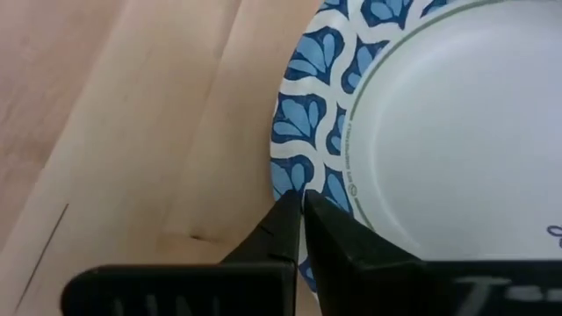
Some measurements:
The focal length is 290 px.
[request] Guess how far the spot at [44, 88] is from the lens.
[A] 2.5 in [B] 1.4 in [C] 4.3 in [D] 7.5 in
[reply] C
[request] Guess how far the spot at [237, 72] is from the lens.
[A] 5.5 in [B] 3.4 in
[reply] A
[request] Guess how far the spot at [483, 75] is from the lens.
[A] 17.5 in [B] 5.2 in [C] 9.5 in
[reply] B
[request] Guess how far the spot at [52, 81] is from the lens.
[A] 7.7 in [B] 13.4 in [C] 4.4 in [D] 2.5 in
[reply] C
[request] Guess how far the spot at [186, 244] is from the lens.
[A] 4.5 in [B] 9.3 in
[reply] A
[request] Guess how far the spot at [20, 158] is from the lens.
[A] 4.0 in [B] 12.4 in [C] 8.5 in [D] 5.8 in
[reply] A
